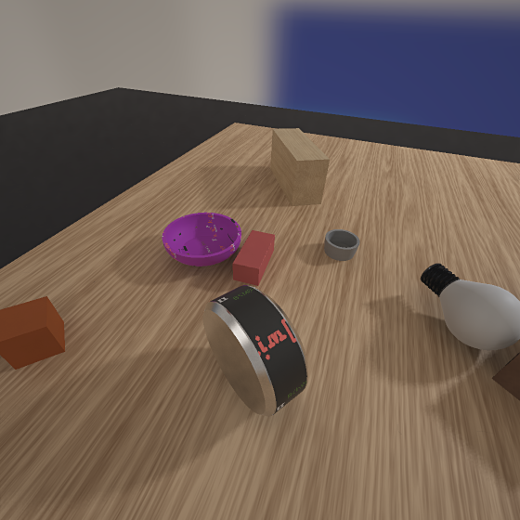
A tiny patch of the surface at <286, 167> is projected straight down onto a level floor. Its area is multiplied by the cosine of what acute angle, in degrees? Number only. 90
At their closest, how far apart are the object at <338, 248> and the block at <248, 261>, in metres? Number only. 0.062
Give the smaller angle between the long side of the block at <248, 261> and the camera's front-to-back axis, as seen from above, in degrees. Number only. 15
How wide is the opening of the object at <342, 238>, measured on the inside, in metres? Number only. 0.035
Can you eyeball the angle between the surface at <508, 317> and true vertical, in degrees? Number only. 50
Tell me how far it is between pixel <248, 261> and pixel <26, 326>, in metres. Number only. 0.192
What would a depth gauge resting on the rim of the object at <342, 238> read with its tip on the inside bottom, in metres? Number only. 0.017
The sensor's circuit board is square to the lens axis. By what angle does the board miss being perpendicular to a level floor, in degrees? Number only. 40
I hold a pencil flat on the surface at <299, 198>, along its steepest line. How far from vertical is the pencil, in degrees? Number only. 0
